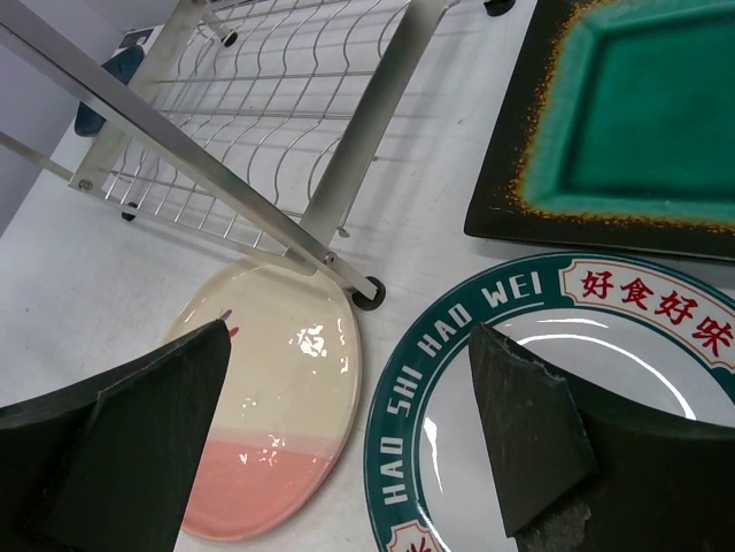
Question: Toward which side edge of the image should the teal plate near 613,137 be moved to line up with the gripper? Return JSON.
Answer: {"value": "left"}

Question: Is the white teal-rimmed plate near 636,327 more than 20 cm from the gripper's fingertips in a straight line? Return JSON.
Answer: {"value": false}

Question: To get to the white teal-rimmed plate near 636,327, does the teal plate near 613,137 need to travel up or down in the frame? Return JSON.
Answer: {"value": "down"}

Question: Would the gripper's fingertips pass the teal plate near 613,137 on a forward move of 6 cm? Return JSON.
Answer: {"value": false}

